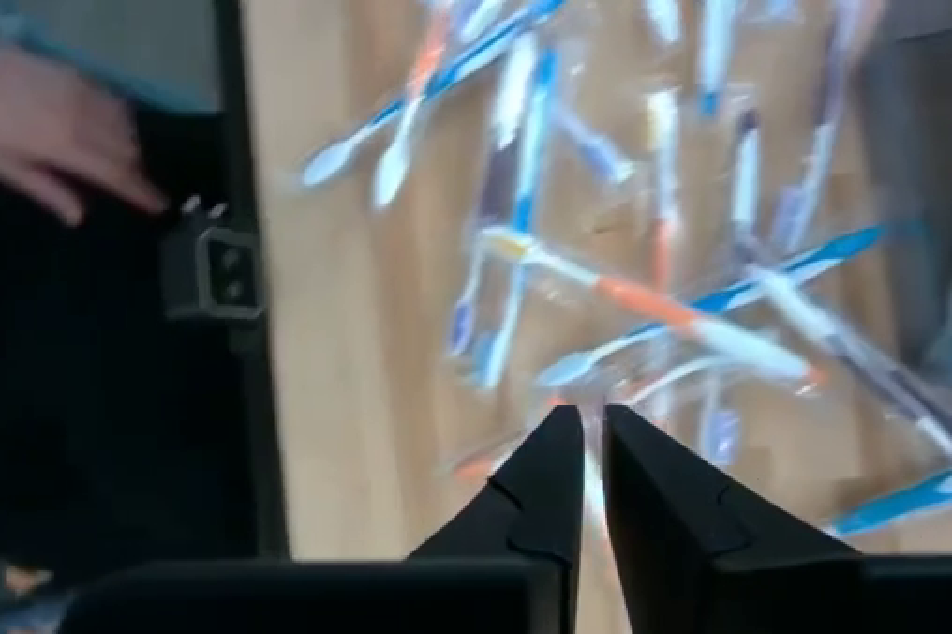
With the blue accent near (919, 498) as the fixed target, is the blue-and-white toothbrush near (495, 346) moved down or up in the image? down
Right or left? Which way must the blue accent near (919, 498) be moved for it to appear horizontally centred in the photo? left
Is moving the gripper left a move toward the blue-and-white toothbrush near (495, 346)? Answer yes or no. Yes.
